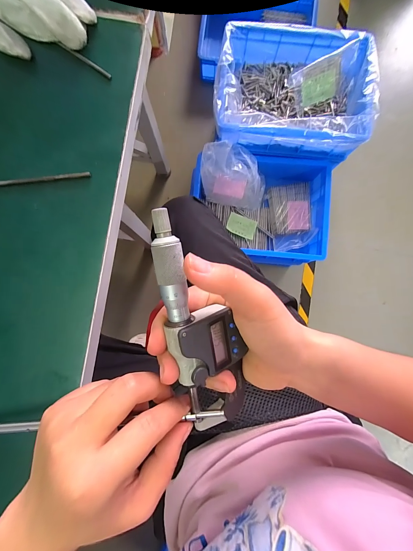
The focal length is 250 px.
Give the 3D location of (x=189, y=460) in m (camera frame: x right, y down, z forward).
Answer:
(-0.020, 0.216, 0.295)

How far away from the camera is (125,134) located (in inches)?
8.60

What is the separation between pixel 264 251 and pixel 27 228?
0.68 m

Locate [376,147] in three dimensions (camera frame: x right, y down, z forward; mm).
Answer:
(602, -453, 893)

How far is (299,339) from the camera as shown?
160mm

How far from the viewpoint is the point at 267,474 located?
0.25 metres

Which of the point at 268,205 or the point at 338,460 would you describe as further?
the point at 268,205

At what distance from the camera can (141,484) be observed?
0.16 metres

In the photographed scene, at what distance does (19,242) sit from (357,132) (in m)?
0.76

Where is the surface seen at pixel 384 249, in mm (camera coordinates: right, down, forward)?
(651, -96, 918)

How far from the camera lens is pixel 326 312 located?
0.94m

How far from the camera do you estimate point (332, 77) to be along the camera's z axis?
661 millimetres

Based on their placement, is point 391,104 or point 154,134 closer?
point 154,134

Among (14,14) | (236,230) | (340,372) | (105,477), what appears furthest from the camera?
(236,230)

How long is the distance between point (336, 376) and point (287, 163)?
75.1 centimetres

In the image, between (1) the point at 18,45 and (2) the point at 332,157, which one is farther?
(2) the point at 332,157

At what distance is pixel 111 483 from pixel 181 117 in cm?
112.2

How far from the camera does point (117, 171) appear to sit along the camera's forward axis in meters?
0.22

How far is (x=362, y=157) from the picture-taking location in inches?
35.38

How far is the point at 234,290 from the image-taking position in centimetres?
14.4

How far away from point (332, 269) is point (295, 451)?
30.82 inches

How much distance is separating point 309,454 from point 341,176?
926mm

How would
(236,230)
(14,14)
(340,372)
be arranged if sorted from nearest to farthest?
(340,372)
(14,14)
(236,230)
